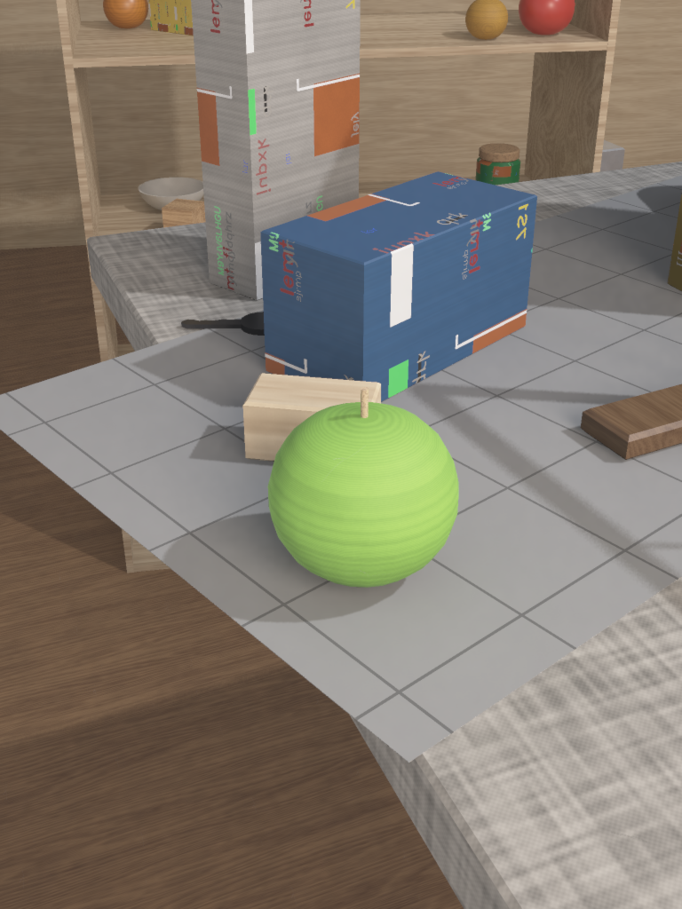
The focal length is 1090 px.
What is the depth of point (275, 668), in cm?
169.6
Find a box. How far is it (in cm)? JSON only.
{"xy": [397, 281], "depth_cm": 47.6}
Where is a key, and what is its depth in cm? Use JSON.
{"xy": [243, 323], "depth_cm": 56.8}
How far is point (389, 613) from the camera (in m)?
0.367
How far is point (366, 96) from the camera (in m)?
3.291
